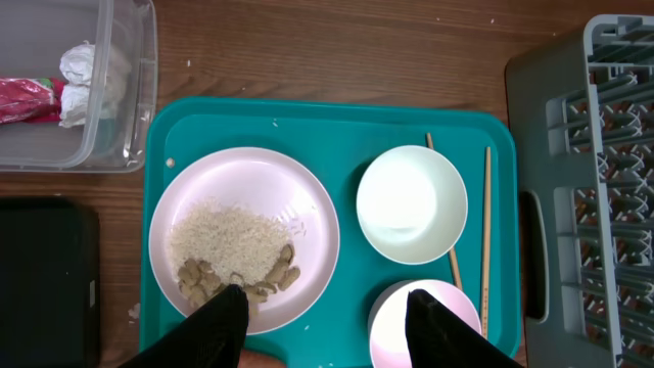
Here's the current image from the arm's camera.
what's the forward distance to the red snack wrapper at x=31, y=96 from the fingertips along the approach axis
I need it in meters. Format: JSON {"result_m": 0.235}
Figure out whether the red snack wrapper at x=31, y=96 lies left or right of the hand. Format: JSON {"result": "left"}
